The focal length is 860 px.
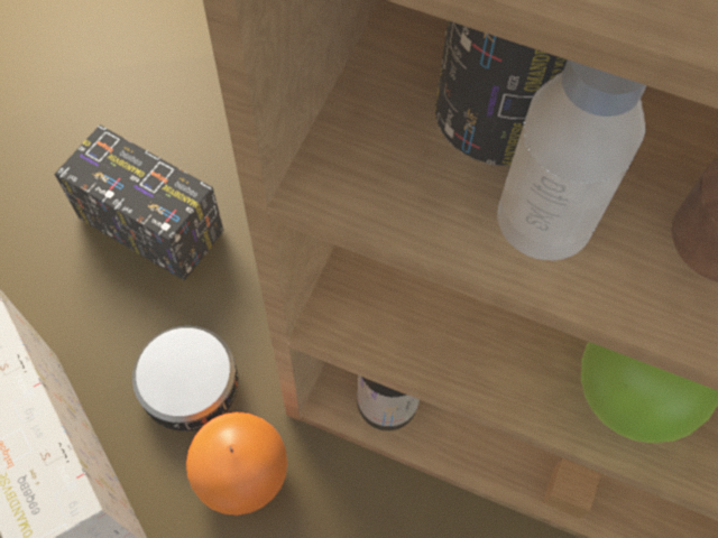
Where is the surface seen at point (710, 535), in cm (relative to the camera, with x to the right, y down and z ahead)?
(27.9, 21.1, 67.8)

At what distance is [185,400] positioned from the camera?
2.290 feet

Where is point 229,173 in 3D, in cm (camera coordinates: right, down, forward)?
(-12.7, -9.4, 83.8)

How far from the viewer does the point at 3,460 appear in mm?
552

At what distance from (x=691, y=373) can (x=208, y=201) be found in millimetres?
470

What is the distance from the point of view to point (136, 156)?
0.75 m

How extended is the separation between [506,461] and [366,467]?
0.12 m

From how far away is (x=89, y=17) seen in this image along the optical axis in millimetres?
924

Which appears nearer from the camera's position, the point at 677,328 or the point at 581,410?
the point at 677,328

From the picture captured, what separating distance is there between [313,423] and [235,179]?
0.851ft

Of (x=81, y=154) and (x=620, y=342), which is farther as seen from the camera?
(x=81, y=154)

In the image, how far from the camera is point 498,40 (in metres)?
0.34

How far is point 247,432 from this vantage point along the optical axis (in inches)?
25.70

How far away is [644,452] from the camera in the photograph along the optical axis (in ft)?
1.75

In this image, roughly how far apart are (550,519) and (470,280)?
1.187ft

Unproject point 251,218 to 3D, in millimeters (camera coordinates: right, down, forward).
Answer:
(-53, -25, 427)

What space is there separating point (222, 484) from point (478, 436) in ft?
0.70

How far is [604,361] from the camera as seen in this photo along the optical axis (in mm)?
497

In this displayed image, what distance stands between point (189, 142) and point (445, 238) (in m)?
0.51

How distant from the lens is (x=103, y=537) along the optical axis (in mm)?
585

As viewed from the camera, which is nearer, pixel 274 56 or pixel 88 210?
pixel 274 56

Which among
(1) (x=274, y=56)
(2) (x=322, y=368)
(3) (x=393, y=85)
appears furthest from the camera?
(2) (x=322, y=368)

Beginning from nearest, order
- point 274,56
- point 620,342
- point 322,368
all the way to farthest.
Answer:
point 274,56 < point 620,342 < point 322,368
